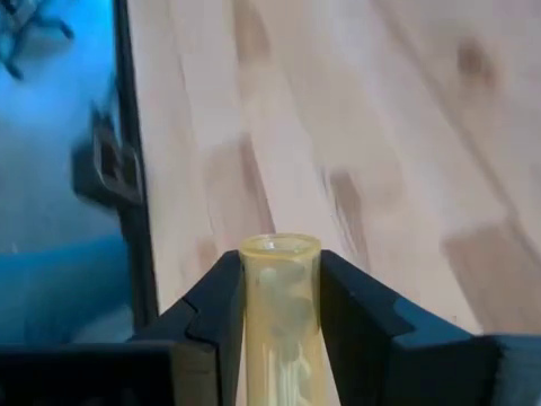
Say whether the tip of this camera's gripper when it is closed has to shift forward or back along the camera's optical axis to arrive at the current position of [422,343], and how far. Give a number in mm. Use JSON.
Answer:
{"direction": "back", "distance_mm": 52}

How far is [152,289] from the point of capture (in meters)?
0.26

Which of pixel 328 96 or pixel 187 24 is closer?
pixel 328 96

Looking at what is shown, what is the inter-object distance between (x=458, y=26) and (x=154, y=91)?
246mm

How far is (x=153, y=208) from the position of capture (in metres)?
0.28

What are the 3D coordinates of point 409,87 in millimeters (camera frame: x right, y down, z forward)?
(92, -77, 250)

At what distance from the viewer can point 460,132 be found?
0.748ft

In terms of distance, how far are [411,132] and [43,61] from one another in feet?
7.75

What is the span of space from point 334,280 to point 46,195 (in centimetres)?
182.7

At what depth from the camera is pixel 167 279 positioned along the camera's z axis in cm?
25.5

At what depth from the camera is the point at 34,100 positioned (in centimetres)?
189.8

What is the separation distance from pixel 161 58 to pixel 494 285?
0.32 meters

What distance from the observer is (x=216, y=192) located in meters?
0.27

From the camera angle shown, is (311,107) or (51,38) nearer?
(311,107)

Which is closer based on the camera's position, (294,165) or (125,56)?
(294,165)

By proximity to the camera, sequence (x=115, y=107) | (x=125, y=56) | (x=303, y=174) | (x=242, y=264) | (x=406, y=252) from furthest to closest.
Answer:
1. (x=125, y=56)
2. (x=115, y=107)
3. (x=303, y=174)
4. (x=406, y=252)
5. (x=242, y=264)

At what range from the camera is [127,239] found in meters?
0.28

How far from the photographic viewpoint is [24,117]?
1.88 metres

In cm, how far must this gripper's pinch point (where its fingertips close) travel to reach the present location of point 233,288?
3.2

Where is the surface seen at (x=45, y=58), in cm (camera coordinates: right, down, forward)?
(-129.1, -83.1, 199.9)

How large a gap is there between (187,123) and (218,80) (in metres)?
0.05

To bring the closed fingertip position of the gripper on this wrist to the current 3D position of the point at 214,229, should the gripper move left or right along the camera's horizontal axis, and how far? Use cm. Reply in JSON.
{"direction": "left", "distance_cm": 4.4}

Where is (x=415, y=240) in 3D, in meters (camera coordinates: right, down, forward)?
(0.082, 0.022, 0.213)

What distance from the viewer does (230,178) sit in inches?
10.59

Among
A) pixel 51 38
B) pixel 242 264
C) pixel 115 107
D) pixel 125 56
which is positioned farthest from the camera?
pixel 51 38

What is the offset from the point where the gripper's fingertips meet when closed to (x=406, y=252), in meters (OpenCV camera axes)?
(0.073, 0.009, 0.103)

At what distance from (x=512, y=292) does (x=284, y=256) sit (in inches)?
6.06
